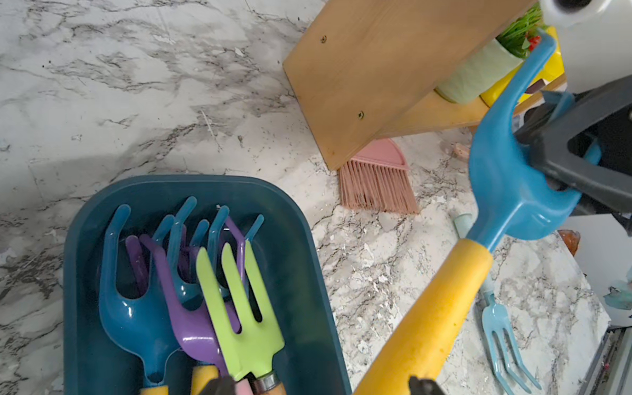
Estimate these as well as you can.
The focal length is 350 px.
is pixel column 134, row 378 closer than 50 cm to the camera
(yes/no)
Answer:
Yes
distance pixel column 427, row 53 and pixel column 475, row 235
I need it in centimetres.
Answer:
22.0
ok so pixel column 180, row 367 and pixel column 475, row 235, which one is further away from the camera in this shot
Answer:
pixel column 180, row 367
Estimate the real-world distance between pixel column 531, row 271 and pixel column 173, row 50. I need it in centimetres.
Answer:
59.2
How far is pixel column 531, row 271 from where the picture was taken? I need it in centimetres.
Answer:
56.8
